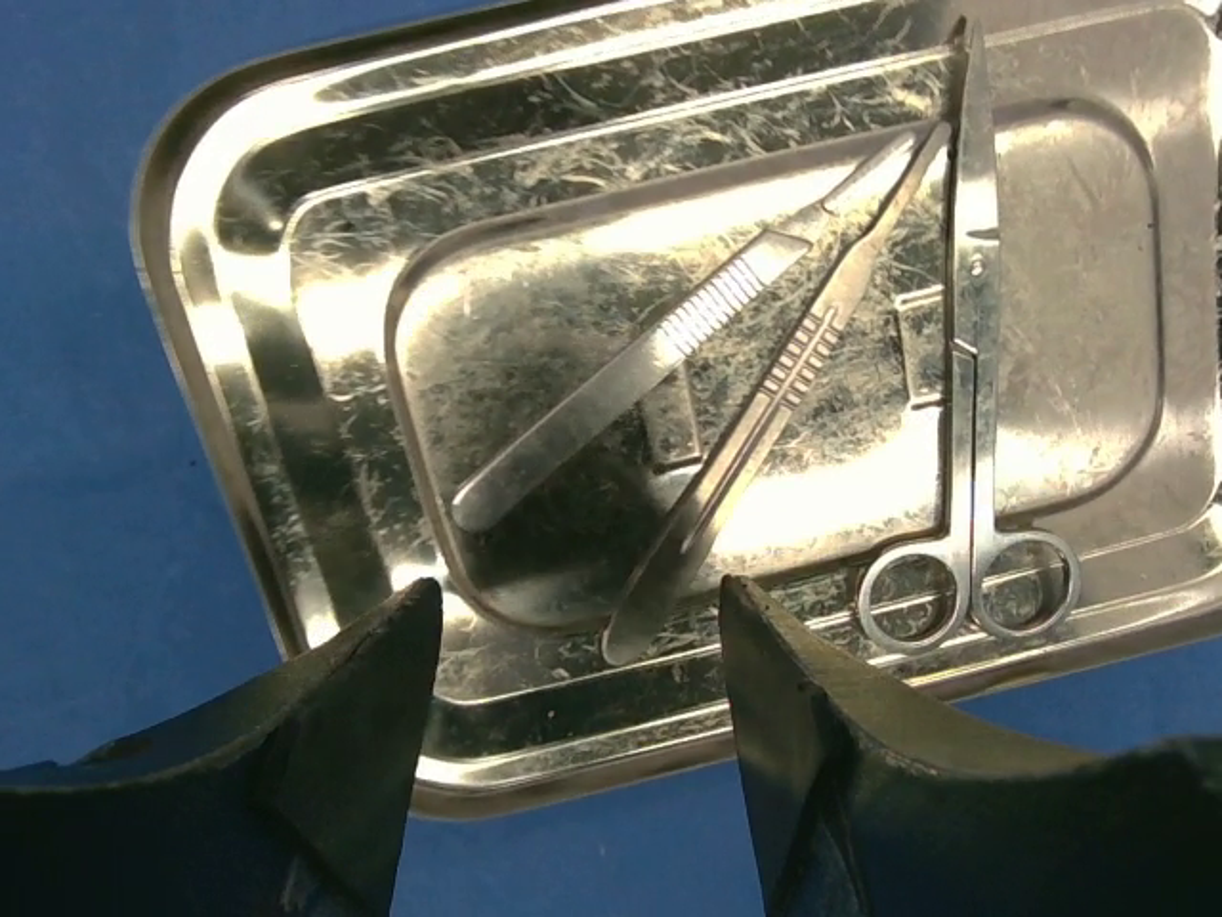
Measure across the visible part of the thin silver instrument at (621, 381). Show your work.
True size ≈ 12.7 cm
Opposite edges: (456, 523), (911, 133)
Apparent size = √((911 − 456)² + (523 − 133)²) = 599 px
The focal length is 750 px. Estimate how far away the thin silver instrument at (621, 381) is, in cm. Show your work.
Distance from the camera = focal length × true size ÷ apparent size = 750 × 12.7 ÷ 599 = 15.9 cm
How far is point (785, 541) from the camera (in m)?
0.172
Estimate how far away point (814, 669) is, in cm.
9.4
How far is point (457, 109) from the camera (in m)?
0.145
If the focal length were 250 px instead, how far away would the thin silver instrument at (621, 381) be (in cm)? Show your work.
Distance from the camera = focal length × true size ÷ apparent size = 250 × 12.7 ÷ 599 = 5.3 cm
